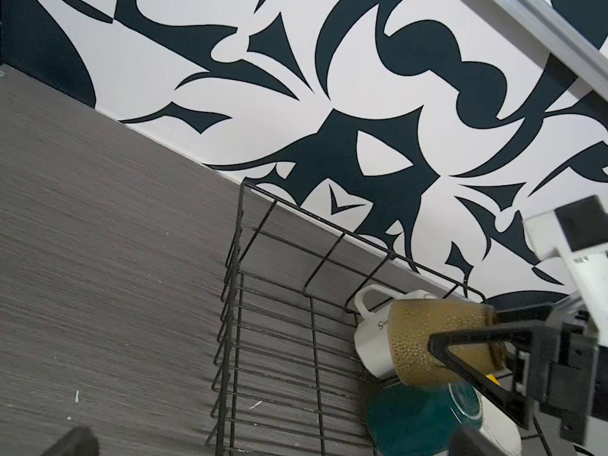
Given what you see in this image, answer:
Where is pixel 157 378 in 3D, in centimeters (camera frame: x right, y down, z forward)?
(-15.3, 14.7, 36.2)

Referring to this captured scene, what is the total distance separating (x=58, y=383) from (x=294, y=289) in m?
0.32

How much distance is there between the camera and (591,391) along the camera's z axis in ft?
0.79

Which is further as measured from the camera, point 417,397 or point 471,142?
point 471,142

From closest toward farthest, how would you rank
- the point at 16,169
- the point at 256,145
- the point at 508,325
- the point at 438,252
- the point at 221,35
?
the point at 508,325, the point at 16,169, the point at 221,35, the point at 256,145, the point at 438,252

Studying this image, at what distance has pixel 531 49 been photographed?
0.54m

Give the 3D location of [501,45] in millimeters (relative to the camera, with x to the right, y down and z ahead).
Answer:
(266, -233, 537)

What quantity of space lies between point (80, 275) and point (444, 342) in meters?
0.37

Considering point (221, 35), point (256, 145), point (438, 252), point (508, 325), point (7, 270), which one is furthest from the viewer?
point (438, 252)

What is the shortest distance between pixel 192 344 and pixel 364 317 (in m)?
0.26

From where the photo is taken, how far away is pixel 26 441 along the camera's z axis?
274 millimetres

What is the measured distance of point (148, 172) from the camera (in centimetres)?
52.0

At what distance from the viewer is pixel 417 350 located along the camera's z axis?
0.33m

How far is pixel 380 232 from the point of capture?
0.75 m

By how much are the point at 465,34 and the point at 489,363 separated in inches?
16.26

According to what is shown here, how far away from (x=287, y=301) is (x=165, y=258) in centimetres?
17.8

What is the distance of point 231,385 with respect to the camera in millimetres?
403

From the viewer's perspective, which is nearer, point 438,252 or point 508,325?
point 508,325

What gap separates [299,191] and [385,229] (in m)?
0.20

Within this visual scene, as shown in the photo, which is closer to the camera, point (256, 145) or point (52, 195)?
point (52, 195)

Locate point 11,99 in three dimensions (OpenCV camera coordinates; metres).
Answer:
(-0.391, -0.160, 0.454)

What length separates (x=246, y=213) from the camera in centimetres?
59.0

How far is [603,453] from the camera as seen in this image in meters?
0.75
